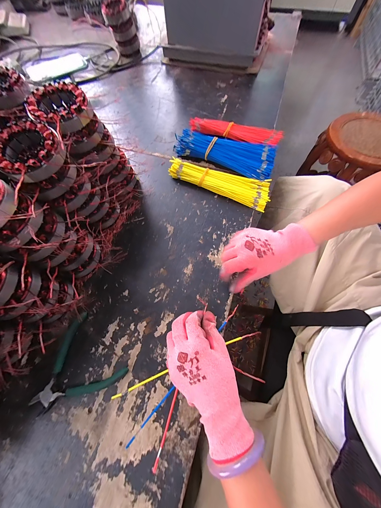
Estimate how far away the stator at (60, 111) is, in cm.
28.0
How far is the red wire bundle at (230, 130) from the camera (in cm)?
49.2
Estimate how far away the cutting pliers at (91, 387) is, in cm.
30.2
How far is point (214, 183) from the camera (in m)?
0.417
